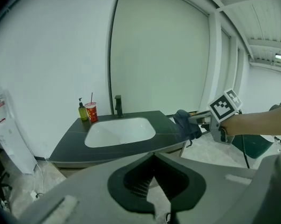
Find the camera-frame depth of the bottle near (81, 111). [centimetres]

56.8

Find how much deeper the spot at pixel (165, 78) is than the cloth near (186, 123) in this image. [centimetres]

67.7

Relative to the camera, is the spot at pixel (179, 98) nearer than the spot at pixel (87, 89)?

No

